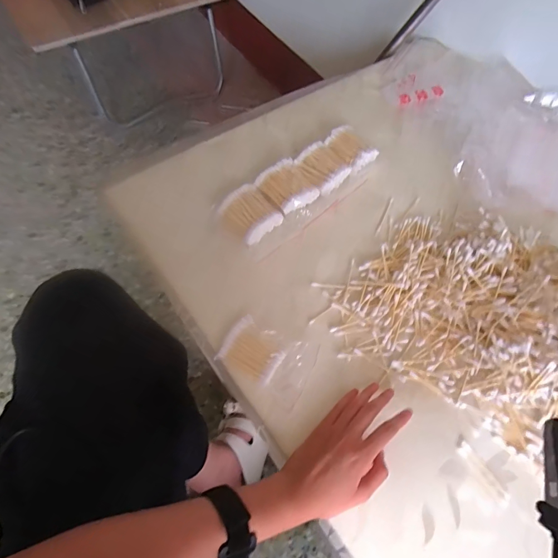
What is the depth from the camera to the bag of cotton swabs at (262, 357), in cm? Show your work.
Opposite edges: (223, 341), (307, 380)
Real size across the line of sight: about 10.6 cm
Apparent size = sqrt((307 - 223)^2 + (380 - 341)^2) = 93 px
Focal length: about 380 px
Distance from the camera = focal length * real size / apparent size = 380 * 10.6 / 93 = 43.3 cm
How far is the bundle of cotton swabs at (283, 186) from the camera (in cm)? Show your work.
Opposite edges: (270, 167), (302, 207)
Real size across the line of sight: about 7.3 cm
Apparent size = sqrt((302 - 270)^2 + (207 - 167)^2) = 51 px
Distance from the camera = focal length * real size / apparent size = 380 * 7.3 / 51 = 54.4 cm
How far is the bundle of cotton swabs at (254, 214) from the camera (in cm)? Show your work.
Opposite edges: (228, 195), (266, 234)
Real size across the line of sight: about 7.4 cm
Apparent size = sqrt((266 - 228)^2 + (234 - 195)^2) = 54 px
Distance from the camera = focal length * real size / apparent size = 380 * 7.4 / 54 = 52.1 cm
